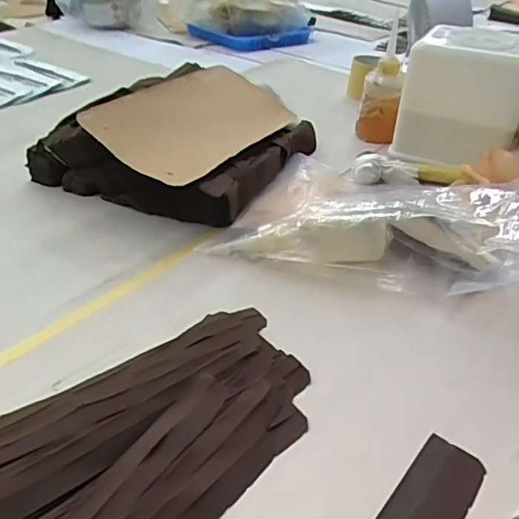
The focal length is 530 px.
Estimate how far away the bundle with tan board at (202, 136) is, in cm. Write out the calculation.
Edge pixels: (26, 165), (315, 132)
Physical size ≈ 37.2 cm
Size in pixels = sqrt((315 - 26)^2 + (165 - 132)^2) = 291 px
Depth = focal length * physical size / size in pixels = 530 * 37.2 / 291 = 67.8 cm
